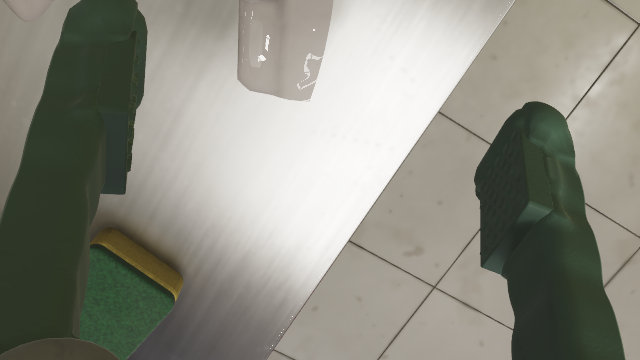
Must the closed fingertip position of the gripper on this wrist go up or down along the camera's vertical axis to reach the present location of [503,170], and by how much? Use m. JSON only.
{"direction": "down", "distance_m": 0.018}

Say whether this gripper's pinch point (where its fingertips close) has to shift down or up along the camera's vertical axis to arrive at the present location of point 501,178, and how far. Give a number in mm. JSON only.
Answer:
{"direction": "down", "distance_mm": 20}

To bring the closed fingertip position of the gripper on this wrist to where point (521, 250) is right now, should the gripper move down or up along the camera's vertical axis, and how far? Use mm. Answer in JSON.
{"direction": "down", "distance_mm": 35}

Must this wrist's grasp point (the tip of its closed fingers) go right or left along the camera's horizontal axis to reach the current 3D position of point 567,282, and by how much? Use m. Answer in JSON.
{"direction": "right", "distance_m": 0.042}

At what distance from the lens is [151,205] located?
34.0 cm

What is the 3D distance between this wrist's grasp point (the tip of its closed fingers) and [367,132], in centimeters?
19.3

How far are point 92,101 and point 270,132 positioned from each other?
0.762 feet

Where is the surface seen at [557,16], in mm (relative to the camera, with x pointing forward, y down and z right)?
(1180, -368, 534)

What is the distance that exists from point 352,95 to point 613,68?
1143 mm

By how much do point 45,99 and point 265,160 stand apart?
239 mm

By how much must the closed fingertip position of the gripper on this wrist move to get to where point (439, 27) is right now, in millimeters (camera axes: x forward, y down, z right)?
(170, -68, 67)

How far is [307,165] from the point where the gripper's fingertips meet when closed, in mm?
199

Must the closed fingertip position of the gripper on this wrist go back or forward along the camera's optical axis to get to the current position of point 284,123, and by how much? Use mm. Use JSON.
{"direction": "forward", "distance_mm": 188}

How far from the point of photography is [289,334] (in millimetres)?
1467

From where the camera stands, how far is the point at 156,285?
1.077ft

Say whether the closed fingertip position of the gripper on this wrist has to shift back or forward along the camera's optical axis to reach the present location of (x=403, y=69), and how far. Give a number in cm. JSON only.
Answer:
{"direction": "forward", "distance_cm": 17.8}

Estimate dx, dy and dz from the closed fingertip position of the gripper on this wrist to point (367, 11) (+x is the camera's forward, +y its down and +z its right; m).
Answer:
(0.166, -0.076, 0.025)

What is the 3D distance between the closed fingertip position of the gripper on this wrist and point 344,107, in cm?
18.7

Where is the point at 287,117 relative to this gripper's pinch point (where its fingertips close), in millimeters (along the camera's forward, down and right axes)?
(187, -18, -22)

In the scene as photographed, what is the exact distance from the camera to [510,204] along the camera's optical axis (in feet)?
0.377
